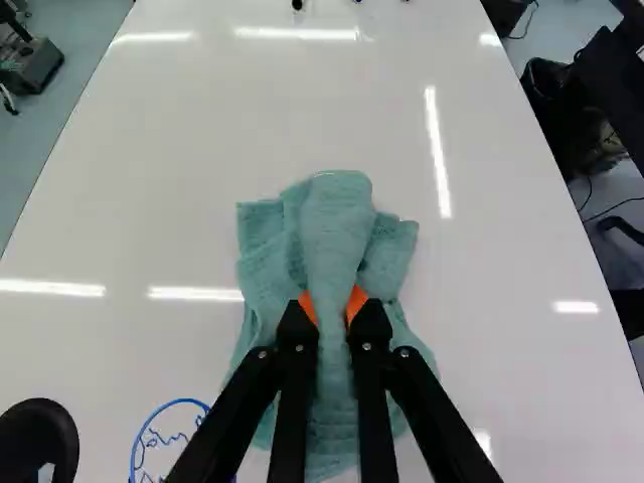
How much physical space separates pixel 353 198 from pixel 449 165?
6.37 inches

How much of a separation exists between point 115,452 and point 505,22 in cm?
212.1

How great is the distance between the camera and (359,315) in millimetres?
141

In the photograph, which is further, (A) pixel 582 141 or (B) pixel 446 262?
(A) pixel 582 141

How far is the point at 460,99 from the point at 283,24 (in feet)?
0.946

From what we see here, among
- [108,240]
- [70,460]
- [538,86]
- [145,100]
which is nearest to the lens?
[70,460]

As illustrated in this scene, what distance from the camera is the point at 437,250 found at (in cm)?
23.8

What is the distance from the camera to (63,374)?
0.627 ft

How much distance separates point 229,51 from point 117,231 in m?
0.292

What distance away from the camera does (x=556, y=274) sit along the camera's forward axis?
0.759 ft

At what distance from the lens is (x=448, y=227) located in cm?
24.7

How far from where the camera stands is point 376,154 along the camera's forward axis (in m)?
0.277

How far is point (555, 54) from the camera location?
1654mm

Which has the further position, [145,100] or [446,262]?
[145,100]

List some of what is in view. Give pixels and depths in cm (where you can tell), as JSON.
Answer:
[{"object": "blue pen ring", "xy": [176, 400]}, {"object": "green towel", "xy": [333, 227], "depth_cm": 17.1}]

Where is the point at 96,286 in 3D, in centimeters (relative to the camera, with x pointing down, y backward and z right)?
(3.2, -21.7, -21.8)

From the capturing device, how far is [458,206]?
0.838 feet

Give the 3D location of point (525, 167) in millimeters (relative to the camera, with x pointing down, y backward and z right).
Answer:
(-98, -275, 224)
